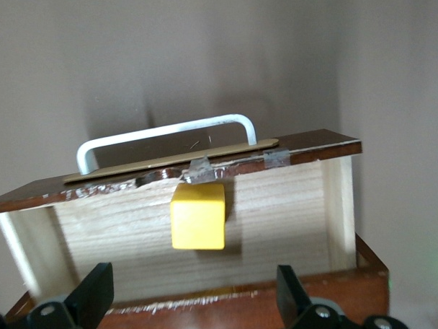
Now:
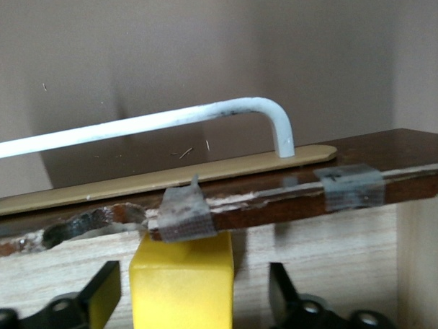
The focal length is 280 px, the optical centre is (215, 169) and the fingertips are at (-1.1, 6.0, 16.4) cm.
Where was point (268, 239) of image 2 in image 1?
[247, 195]
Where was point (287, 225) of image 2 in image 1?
[257, 186]
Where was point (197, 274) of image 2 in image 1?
[206, 205]
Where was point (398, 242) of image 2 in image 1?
[324, 196]
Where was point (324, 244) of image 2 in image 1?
[280, 198]
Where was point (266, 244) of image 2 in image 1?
[245, 198]
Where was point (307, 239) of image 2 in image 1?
[270, 195]
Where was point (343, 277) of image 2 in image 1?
[293, 218]
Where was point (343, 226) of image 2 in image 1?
[291, 187]
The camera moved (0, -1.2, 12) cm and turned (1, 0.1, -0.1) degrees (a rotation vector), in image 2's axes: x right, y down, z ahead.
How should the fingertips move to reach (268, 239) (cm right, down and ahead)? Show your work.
Same point in image 1: (247, 195)
Lens distortion: small
Corrected for the turn = (247, 195) rotated by (-1, -0.1, 0.1) degrees = (247, 200)
Parallax in y = 200 - 239 = -39 px
Pixels from centre = 200 - 169 = 31 px
Depth = (focal length * move down - pixels from centre * move ahead) / parallax = (280 * (-1.2) - 31 * 12) / (-39) = (-336 - 372) / (-39) = -708 / (-39) = 18.2 cm
Right of the camera = (x - centre x) * depth / focal length = (268 - 215) * 18.2 / 280 = 3.4 cm
Down from the camera = (y - centre y) * depth / focal length = (239 - 169) * 18.2 / 280 = 4.5 cm
From the fingertips = (right, down, depth) - fingertips = (3.4, 4.5, 18.2) - (-1.1, 6.0, 16.4) = (4.5, -1.5, 1.8) cm
Would closing now pinch that exact spot? no
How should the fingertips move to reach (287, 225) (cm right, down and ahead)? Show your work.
Same point in image 1: (257, 186)
Lens distortion: small
Corrected for the turn = (257, 186) rotated by (-1, -0.1, 0.1) degrees = (257, 191)
Parallax in y = 191 - 225 = -34 px
Pixels from centre = 191 - 169 = 22 px
Depth = (focal length * move down - pixels from centre * move ahead) / parallax = (280 * (-1.2) - 22 * 12) / (-34) = (-336 - 264) / (-34) = -600 / (-34) = 17.6 cm
Right of the camera = (x - centre x) * depth / focal length = (287 - 215) * 17.6 / 280 = 4.5 cm
Down from the camera = (y - centre y) * depth / focal length = (225 - 169) * 17.6 / 280 = 3.5 cm
From the fingertips = (right, down, depth) - fingertips = (4.5, 3.5, 17.6) - (-1.1, 6.0, 16.4) = (5.6, -2.5, 1.2) cm
Would closing now pinch that exact spot? no
